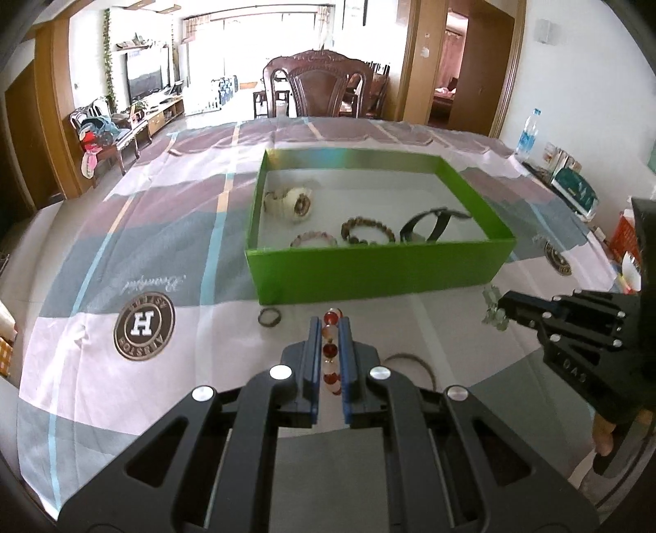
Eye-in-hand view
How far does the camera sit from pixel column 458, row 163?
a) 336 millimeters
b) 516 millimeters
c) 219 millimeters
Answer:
b
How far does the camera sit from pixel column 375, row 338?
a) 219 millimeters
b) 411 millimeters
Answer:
a
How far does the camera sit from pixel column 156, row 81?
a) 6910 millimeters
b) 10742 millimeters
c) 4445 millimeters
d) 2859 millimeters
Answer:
d
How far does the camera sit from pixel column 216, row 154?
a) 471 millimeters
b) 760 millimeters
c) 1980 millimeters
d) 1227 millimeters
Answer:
a
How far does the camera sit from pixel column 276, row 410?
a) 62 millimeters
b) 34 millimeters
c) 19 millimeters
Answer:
a
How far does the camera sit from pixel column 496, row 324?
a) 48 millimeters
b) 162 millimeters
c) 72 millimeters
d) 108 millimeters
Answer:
b
